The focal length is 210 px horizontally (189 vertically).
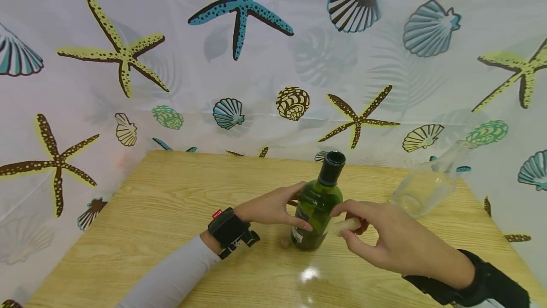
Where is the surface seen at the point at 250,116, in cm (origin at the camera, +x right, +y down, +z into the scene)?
(-5.8, -11.0, 57.7)

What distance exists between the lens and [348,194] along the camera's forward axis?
584mm

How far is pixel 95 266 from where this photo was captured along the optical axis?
44.7cm

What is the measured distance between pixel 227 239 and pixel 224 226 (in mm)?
26

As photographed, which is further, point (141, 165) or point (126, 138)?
point (141, 165)

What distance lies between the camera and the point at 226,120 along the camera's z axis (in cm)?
58.9

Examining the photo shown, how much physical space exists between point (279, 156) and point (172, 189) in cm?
32.8

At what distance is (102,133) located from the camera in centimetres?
51.6

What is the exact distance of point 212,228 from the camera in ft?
1.149

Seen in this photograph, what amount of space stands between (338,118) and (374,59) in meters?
0.161

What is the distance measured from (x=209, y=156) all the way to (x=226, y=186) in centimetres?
15.2

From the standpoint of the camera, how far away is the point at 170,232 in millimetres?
504

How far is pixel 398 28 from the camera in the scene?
1.288 ft

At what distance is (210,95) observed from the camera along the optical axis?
1.778 ft

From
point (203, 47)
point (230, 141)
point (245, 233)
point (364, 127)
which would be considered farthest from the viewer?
point (230, 141)

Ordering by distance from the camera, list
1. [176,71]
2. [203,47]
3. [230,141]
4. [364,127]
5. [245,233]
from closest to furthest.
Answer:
[245,233], [203,47], [176,71], [364,127], [230,141]

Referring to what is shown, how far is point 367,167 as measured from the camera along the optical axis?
26.11 inches

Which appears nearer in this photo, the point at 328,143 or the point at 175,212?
the point at 175,212

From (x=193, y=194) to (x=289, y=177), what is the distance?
277 millimetres

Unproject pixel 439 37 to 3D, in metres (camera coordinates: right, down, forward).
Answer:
(0.309, -0.238, 0.397)

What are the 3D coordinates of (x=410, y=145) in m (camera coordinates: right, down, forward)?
(0.389, -0.026, 0.602)

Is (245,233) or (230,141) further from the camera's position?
(230,141)

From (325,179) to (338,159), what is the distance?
0.042 m
